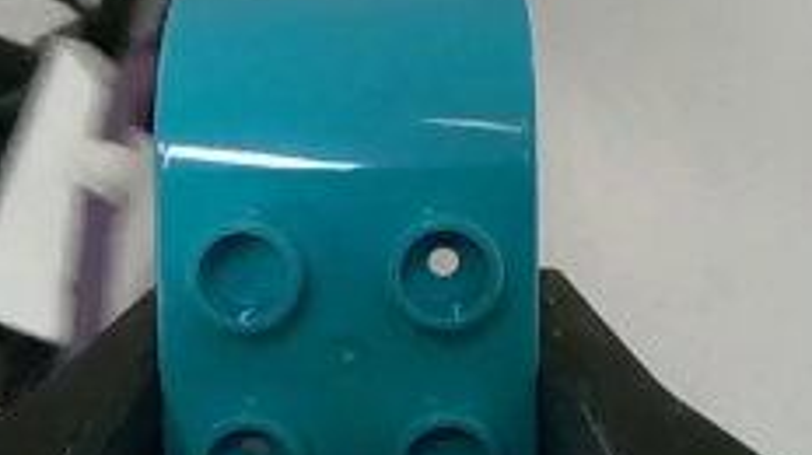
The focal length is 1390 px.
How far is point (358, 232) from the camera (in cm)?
11.5
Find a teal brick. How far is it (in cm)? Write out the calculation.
Position in the image: (344, 327)
Edges: (159, 309), (537, 309)
Apparent size = 537 − 159 = 378 px
Actual size ≈ 3.2 cm
Depth = focal length × actual size / apparent size = 1390 × 3.2 / 378 = 11.8 cm
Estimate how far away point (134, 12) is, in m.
0.32
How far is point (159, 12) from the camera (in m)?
0.32
